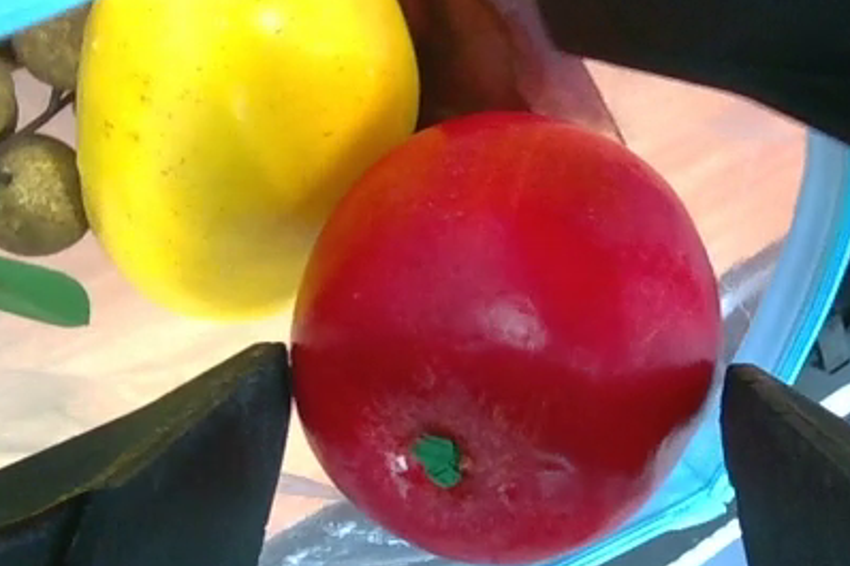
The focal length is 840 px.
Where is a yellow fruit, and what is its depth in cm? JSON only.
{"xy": [248, 71], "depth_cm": 14.9}
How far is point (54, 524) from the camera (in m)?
0.07
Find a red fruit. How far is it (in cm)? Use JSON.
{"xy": [509, 312], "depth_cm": 12.0}
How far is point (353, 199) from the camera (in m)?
0.14
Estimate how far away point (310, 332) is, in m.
0.14
